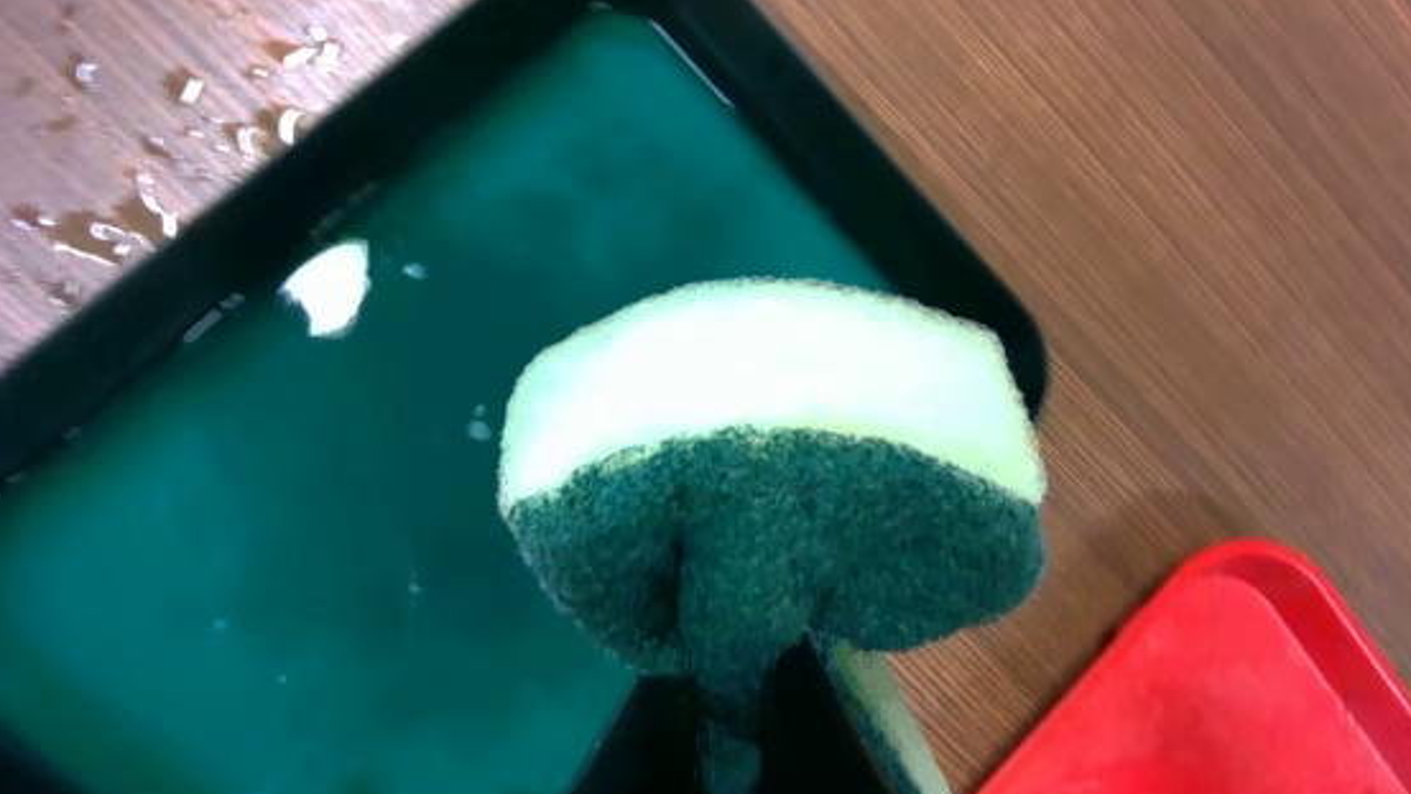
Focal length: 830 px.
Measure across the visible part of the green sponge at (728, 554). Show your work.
Actual span ≈ 4.8 cm
Edge pixels: (524, 554), (1042, 554)
Span in the image = 1042 - 524 = 518 px
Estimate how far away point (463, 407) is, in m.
0.235
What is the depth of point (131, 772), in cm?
20.6
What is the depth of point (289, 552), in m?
0.219
